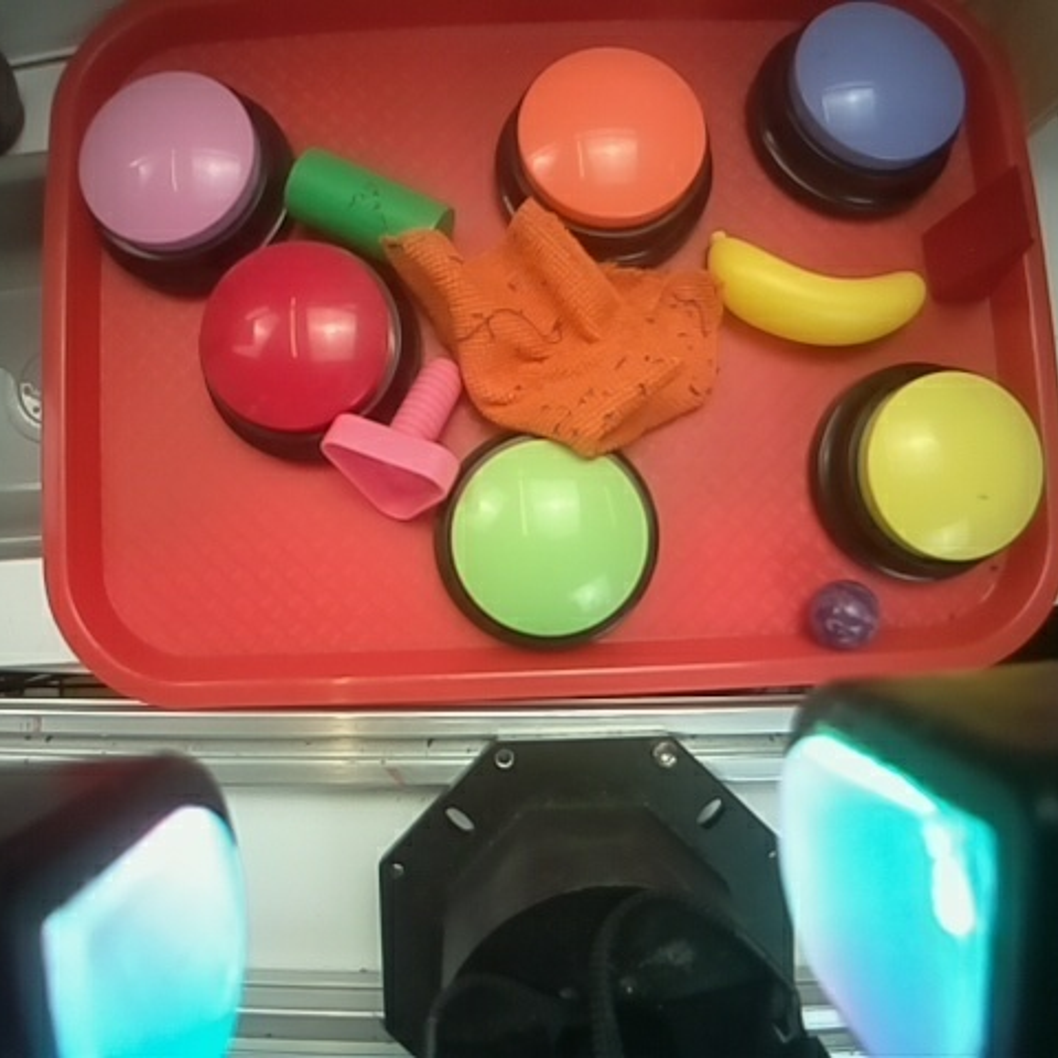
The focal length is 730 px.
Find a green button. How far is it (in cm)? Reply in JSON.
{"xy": [547, 534], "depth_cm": 25.6}
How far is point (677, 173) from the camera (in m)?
0.26
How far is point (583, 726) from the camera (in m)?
0.28
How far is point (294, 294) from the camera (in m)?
0.25
